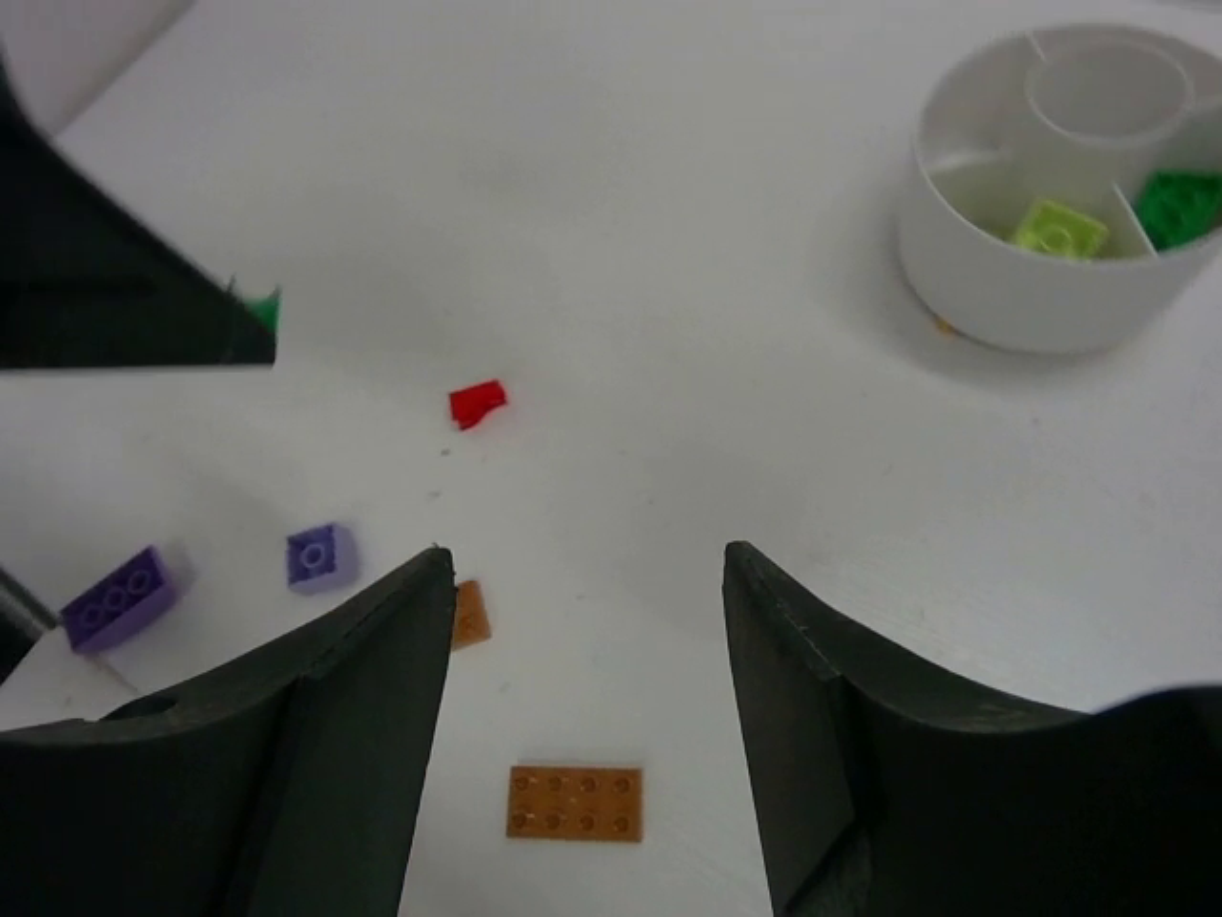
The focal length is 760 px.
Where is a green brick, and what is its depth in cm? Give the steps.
Pixel: (1058, 230)
Endpoints: (1024, 219), (1100, 249)
Size in the image = √((1100 − 1024)² + (249 − 219)²) = 82 px
Actual size ≈ 3.4 cm
Distance = focal length × actual size / size in the image = 760 × 3.4 / 82 = 31.5 cm
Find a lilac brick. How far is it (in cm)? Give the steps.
Pixel: (134, 597)
Endpoints: (69, 641), (165, 572)
Size in the image = √((165 − 69)² + (641 − 572)²) = 118 px
Actual size ≈ 6.7 cm
Distance = focal length × actual size / size in the image = 760 × 6.7 / 118 = 43.2 cm
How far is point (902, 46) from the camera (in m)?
0.508
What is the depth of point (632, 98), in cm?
53.7
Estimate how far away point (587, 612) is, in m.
0.390
